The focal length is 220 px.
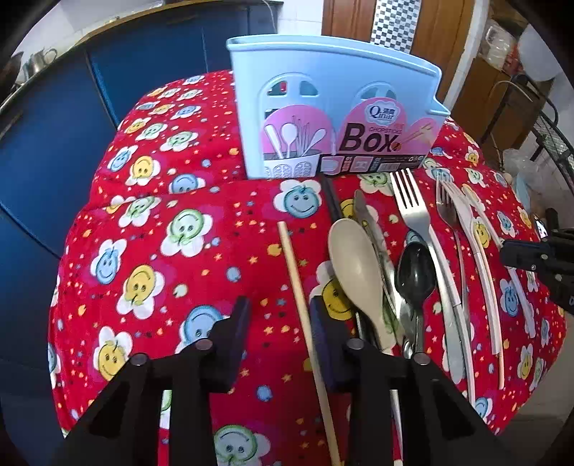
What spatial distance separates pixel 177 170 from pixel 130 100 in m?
0.541

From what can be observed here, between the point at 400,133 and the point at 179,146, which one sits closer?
the point at 400,133

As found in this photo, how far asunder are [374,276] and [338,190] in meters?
0.079

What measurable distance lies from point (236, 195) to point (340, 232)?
8.3cm

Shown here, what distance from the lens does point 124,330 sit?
0.369 feet

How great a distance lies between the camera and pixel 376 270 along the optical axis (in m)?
0.123

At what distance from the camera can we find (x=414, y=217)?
0.153 m

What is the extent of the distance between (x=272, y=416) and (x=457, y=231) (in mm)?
201

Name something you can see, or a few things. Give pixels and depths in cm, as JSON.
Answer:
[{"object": "beige spoon", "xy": [353, 265], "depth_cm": 12.3}, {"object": "light blue utensil box", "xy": [334, 118], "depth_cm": 12.9}, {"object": "wooden chopstick", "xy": [298, 283], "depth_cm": 13.3}, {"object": "black spoon", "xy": [415, 272], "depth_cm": 12.4}, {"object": "steel fork", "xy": [413, 200], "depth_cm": 15.8}, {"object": "red flowered tablecloth", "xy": [161, 222], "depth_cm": 15.1}]

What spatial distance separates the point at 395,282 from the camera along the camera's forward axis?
5.10 inches

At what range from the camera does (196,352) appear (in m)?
0.071

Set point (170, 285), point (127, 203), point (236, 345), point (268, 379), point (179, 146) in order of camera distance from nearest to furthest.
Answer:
point (236, 345) → point (268, 379) → point (170, 285) → point (127, 203) → point (179, 146)

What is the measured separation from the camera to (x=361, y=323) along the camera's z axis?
0.118 m

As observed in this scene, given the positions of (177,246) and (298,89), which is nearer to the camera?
(298,89)

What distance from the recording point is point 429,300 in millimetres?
125

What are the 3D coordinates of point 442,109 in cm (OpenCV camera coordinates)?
(14.9, -12.7, 13.5)

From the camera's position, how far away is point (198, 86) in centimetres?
28.2

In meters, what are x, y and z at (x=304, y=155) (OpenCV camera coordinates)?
(0.017, -0.068, 0.158)
